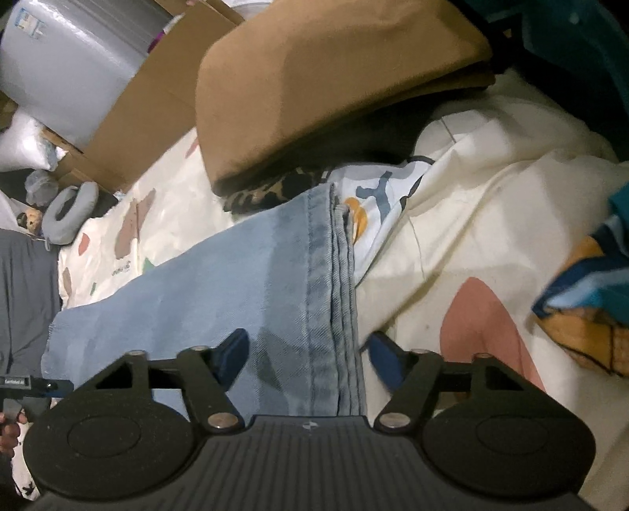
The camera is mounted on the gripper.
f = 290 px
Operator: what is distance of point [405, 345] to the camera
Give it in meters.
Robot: 0.140 m.
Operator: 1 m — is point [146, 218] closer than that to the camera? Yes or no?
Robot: Yes.
